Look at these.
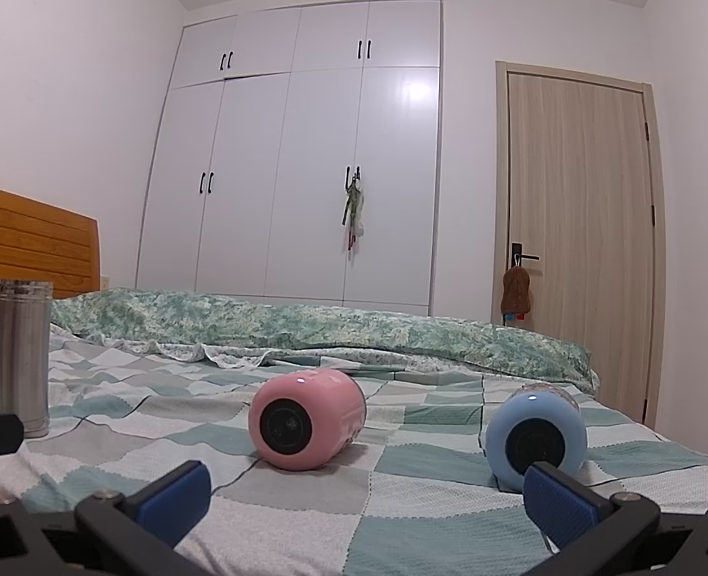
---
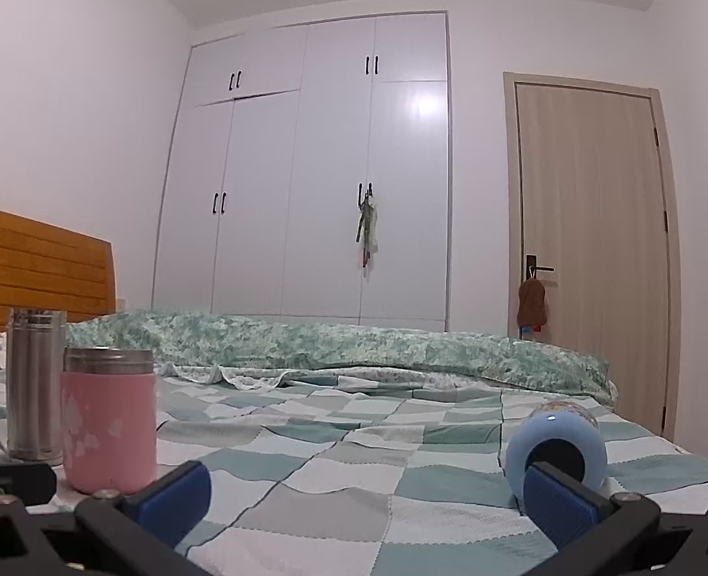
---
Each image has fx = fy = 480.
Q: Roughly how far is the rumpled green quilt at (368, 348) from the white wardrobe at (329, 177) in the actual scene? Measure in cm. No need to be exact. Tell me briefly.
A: It comes to 157 centimetres.
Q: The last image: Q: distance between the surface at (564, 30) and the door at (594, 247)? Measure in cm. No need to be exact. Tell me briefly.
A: Around 138 centimetres, point to point.
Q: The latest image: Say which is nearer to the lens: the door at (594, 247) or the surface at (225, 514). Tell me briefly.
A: I'd say the surface at (225, 514).
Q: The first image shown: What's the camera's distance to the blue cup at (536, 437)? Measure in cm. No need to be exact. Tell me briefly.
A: 33 centimetres, roughly.
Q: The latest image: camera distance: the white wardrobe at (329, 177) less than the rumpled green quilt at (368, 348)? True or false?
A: false
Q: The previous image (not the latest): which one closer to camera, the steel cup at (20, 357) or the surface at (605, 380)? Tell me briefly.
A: The steel cup at (20, 357) is nearer the lens.
